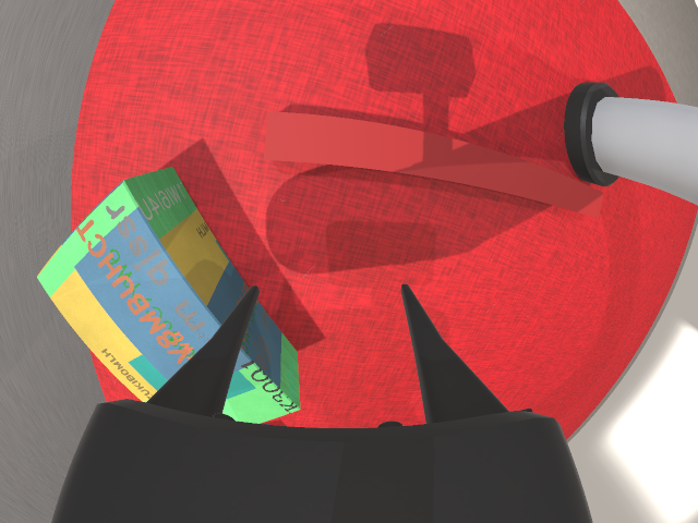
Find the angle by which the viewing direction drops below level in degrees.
64
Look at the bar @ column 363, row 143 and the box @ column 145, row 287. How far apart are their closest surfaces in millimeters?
50
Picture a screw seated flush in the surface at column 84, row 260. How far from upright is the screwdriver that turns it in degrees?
0
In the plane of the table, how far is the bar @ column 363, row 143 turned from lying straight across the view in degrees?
7
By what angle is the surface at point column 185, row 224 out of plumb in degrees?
0
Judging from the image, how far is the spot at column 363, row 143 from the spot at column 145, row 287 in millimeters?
118
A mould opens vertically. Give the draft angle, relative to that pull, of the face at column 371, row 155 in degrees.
90
